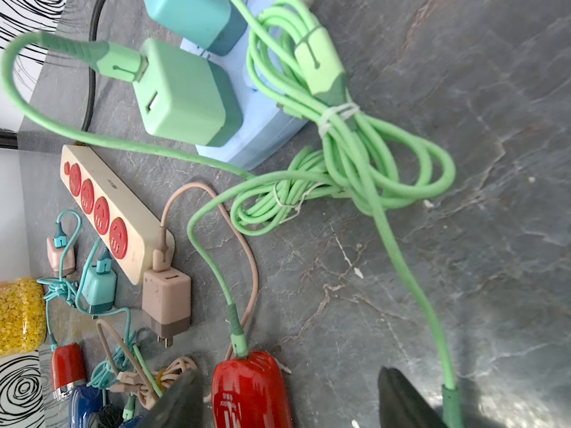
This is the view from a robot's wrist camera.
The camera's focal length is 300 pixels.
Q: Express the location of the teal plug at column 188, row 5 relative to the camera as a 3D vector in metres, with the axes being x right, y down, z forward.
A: (-0.048, -0.092, 0.141)
